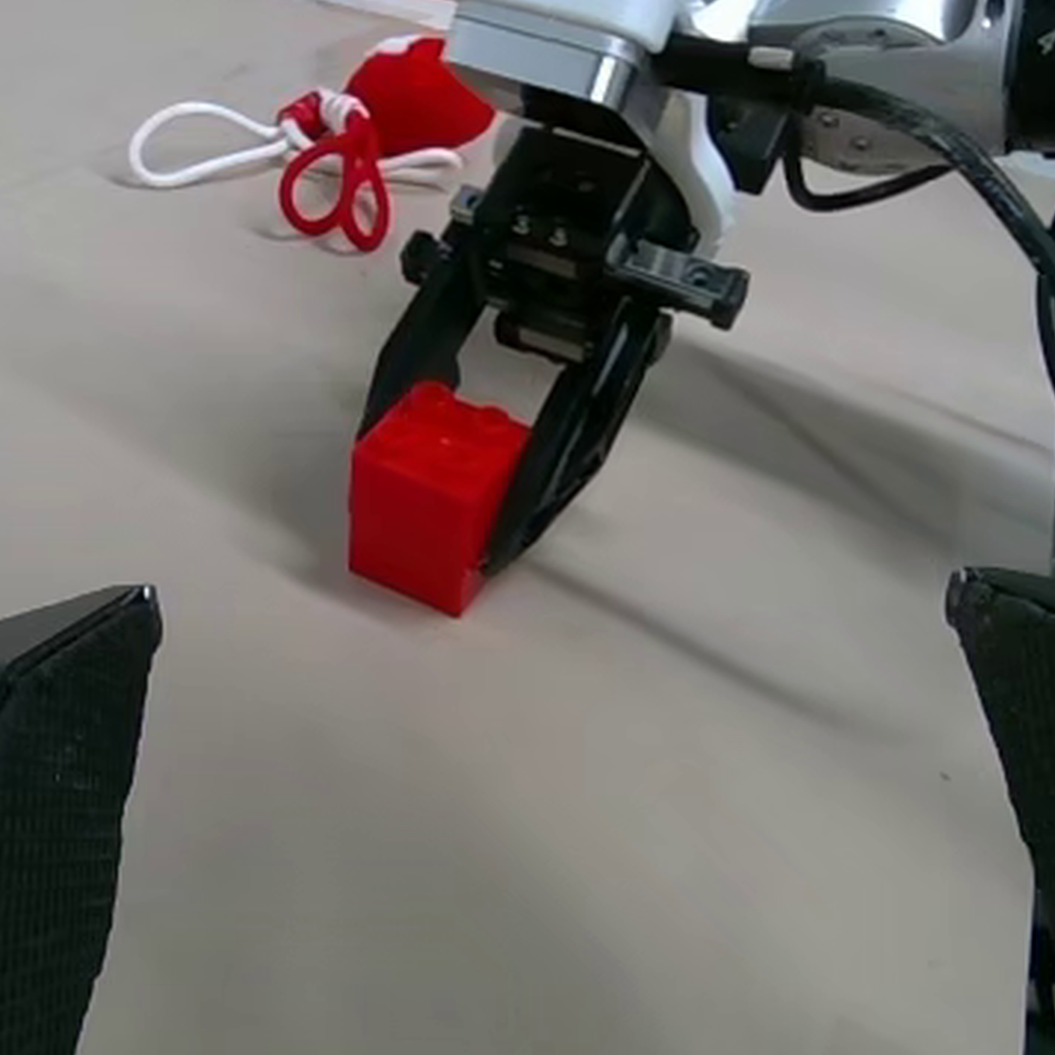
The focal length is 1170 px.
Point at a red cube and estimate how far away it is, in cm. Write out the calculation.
Position in the image: (432, 471)
Opposite edges: (394, 590), (454, 398)
Size in pixels = √((454 − 394)² + (590 − 398)²) = 201 px
Actual size ≈ 4.6 cm
Depth = focal length × actual size / size in pixels = 1170 × 4.6 / 201 = 26.8 cm
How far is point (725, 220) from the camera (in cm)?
29.2
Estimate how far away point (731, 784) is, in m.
0.24
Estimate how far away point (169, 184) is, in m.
0.45
